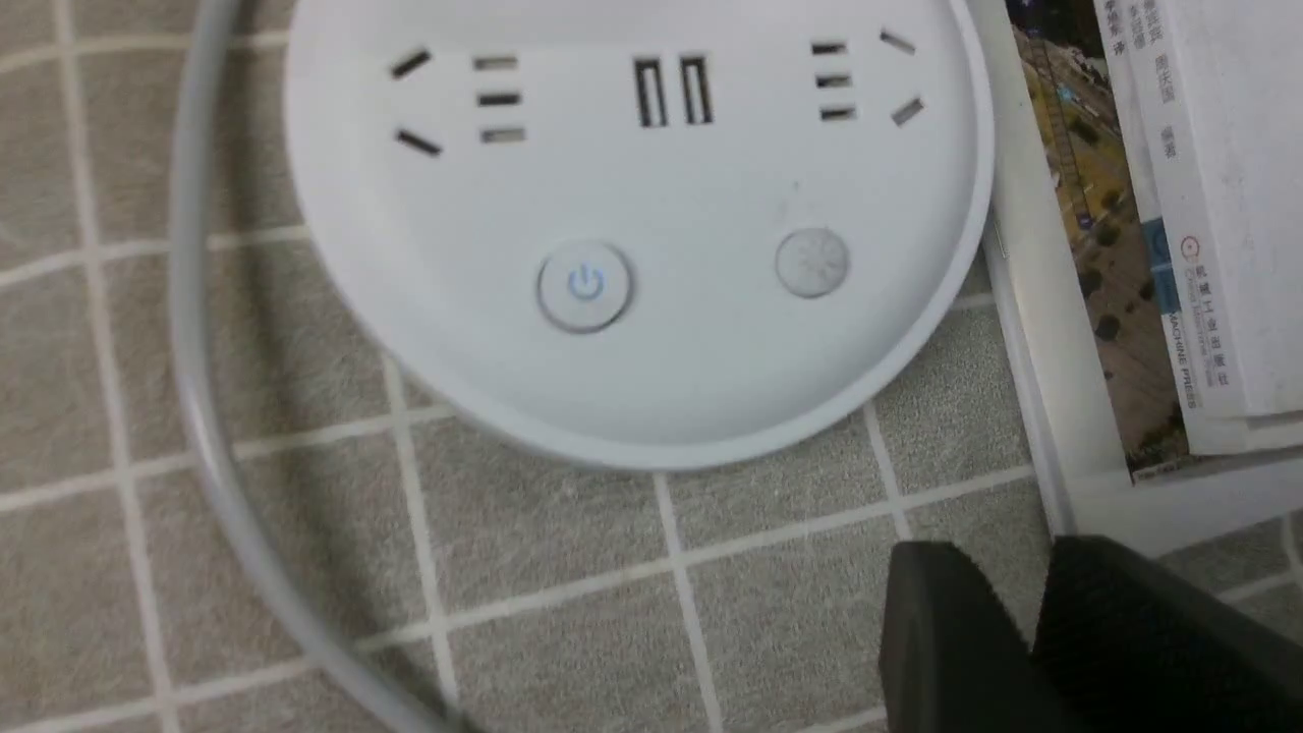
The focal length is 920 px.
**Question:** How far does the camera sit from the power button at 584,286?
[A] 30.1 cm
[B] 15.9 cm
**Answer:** B

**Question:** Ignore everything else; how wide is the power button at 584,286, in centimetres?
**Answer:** 1.7 cm

